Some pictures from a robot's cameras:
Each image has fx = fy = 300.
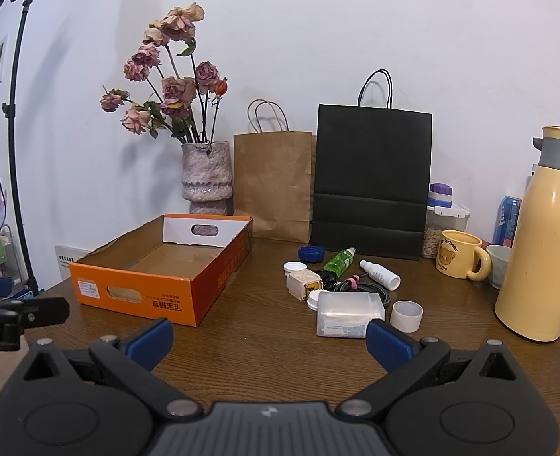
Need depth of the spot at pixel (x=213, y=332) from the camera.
35.4 cm.
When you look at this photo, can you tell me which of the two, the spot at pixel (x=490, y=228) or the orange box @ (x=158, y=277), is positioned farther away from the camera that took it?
The spot at pixel (x=490, y=228).
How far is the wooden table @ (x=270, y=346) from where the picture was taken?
33.2 cm.
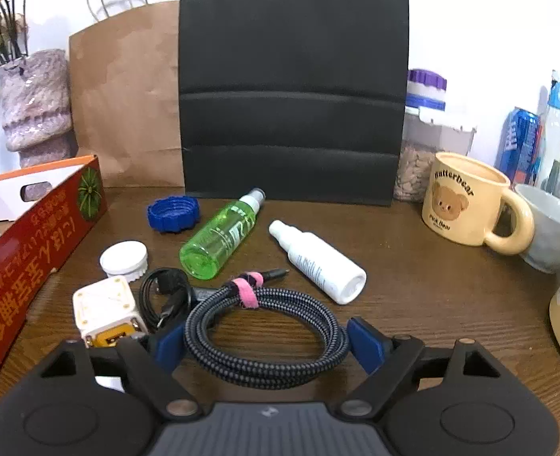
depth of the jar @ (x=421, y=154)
32.6 cm.
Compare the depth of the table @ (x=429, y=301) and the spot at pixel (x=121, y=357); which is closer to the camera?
The spot at pixel (x=121, y=357).
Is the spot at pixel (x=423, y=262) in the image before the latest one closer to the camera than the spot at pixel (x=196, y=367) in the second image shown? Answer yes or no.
No.
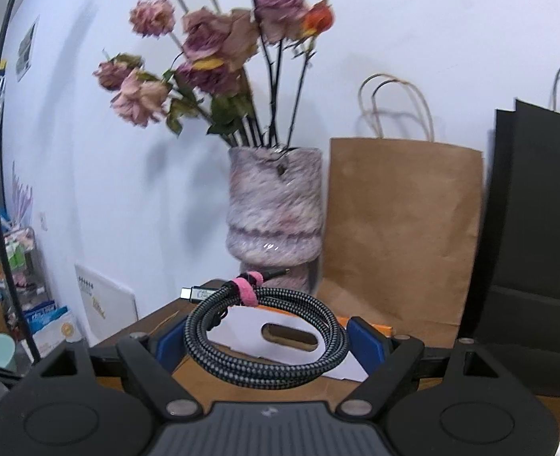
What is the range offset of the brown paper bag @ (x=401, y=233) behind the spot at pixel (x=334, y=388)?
5.7 cm.
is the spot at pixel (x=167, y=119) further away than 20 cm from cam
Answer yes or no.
Yes.
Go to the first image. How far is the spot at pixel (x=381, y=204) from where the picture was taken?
61.0 cm.
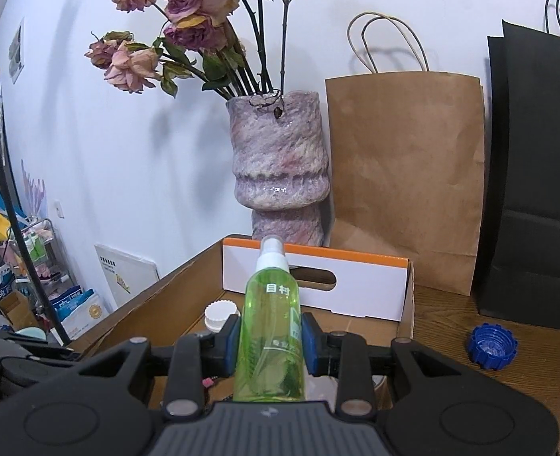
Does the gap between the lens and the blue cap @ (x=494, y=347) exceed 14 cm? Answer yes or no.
Yes.
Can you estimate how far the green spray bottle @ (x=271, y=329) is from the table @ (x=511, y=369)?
25.8 cm.
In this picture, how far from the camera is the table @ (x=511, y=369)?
19.5 cm.
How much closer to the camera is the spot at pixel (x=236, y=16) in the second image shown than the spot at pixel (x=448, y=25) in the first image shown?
29.3 cm.
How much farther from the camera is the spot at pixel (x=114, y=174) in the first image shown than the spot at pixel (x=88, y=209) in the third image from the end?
64.8 cm.
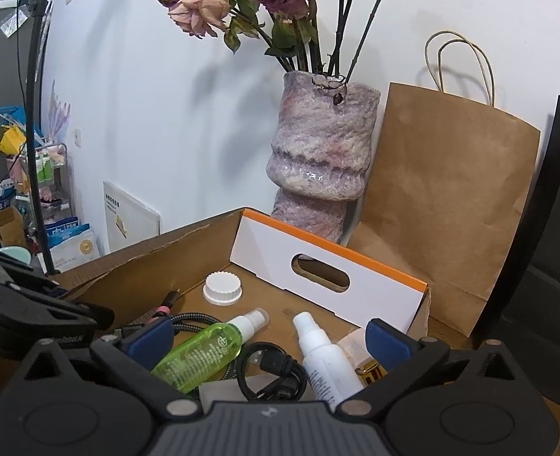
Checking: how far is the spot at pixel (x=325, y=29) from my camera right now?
38.7 cm.
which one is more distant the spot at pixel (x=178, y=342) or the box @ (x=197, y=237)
The box @ (x=197, y=237).
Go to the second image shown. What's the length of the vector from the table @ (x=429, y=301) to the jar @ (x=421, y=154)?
20.1 cm.
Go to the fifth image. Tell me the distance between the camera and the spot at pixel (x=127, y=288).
22.0 cm.
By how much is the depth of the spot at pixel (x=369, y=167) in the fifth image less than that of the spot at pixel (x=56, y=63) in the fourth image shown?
38.5 cm.
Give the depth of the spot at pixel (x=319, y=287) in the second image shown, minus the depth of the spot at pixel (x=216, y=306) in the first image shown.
-20.3 cm.
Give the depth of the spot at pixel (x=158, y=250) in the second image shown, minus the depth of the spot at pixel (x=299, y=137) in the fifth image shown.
-8.1 cm.
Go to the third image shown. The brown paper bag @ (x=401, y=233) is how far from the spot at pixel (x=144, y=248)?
60.3 cm.
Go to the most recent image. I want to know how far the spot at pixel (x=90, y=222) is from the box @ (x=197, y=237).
123.4 cm.
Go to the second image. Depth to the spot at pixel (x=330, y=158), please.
32.2 cm.
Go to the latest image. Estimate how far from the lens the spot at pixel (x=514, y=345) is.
23.1 cm.
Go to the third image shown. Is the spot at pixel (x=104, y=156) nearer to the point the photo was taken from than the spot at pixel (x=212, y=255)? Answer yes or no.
No.
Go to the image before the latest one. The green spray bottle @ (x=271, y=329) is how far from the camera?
11.5 cm.
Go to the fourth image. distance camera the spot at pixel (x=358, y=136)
35.5 cm.
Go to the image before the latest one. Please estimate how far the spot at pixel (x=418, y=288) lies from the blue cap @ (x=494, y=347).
13.6 cm.
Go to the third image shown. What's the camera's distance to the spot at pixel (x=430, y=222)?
31.8 cm.
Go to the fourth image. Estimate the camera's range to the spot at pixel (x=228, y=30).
26.4 cm.
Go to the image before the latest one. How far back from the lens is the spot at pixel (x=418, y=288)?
33.9 cm.
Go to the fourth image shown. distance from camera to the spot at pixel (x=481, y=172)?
28.0 cm.
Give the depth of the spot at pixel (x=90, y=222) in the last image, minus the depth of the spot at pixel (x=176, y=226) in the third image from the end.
59.1 cm.
